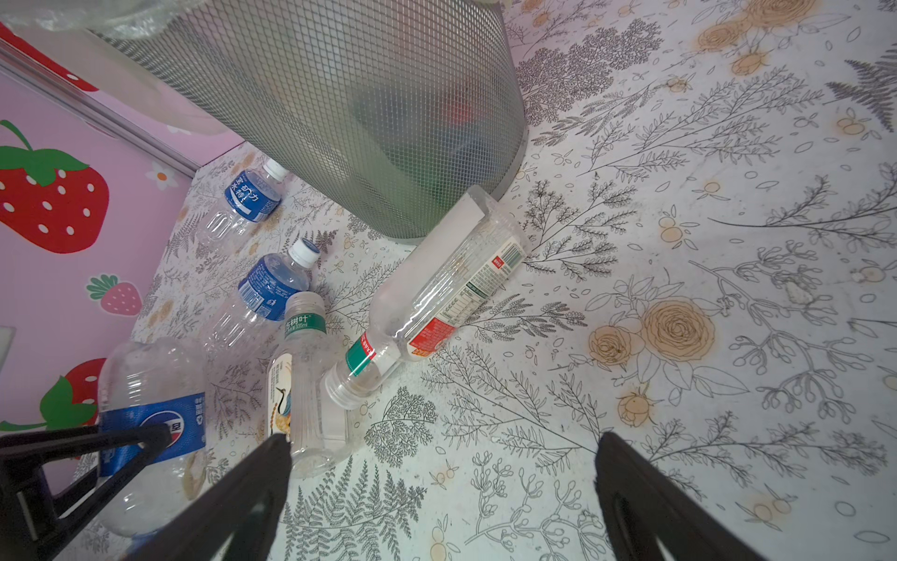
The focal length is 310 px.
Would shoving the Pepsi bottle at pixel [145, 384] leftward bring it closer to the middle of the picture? No.
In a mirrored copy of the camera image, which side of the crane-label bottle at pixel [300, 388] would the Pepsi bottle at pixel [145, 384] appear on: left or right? Right.
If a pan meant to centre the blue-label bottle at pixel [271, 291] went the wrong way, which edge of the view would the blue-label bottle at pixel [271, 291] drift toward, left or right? Left.
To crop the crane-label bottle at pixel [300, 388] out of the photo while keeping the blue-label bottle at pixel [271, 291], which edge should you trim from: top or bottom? Bottom.
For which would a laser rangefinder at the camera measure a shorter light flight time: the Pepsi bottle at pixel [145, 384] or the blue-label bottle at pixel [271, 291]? The Pepsi bottle.
